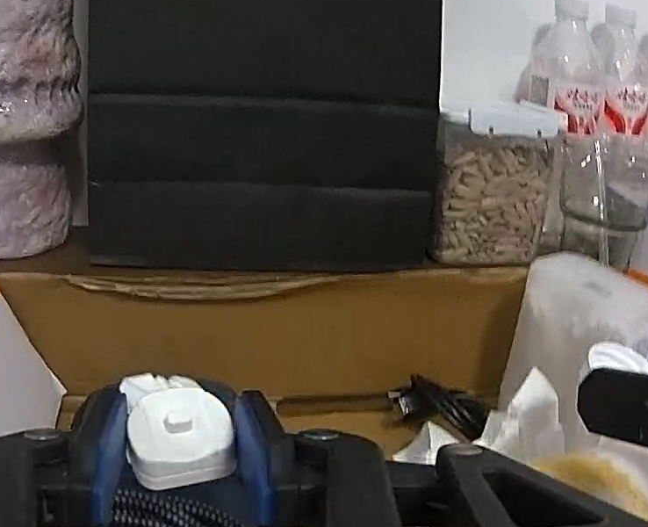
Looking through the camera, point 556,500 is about 0.09 m away.
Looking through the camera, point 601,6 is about 0.59 m away.
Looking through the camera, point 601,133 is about 0.57 m away.
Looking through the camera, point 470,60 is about 0.59 m away.
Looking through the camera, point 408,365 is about 0.33 m away.
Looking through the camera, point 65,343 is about 0.29 m away.
